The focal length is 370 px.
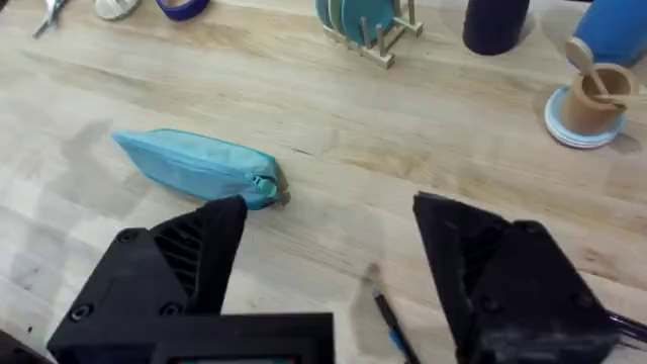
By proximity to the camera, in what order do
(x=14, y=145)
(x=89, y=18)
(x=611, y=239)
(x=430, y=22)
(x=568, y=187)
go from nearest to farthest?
(x=611, y=239), (x=568, y=187), (x=430, y=22), (x=14, y=145), (x=89, y=18)

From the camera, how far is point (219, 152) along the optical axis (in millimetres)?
458

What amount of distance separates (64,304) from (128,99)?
0.33 metres

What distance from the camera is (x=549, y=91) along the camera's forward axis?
0.47 m

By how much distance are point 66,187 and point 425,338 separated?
0.58 metres

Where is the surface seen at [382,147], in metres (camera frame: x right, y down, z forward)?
(0.073, -0.040, 0.493)

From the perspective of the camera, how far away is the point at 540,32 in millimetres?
500

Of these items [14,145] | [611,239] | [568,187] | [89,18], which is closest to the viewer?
[611,239]

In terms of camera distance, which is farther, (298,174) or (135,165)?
(135,165)

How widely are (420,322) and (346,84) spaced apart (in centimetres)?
33.3

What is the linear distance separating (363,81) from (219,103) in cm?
22.7

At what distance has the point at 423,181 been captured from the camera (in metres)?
0.46

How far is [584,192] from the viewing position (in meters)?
0.42

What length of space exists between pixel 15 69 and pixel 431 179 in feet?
2.68

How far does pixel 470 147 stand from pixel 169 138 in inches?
15.33

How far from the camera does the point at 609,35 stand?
0.40m

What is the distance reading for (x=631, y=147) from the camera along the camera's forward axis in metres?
0.42

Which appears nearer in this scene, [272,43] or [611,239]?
[611,239]

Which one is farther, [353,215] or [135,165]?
[135,165]

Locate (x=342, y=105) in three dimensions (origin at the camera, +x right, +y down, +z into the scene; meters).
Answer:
(0.020, -0.102, 0.530)

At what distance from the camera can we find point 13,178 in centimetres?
62.5

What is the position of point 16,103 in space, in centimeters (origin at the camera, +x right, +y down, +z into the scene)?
(-58.1, -13.7, 68.9)

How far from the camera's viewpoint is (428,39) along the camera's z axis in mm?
536
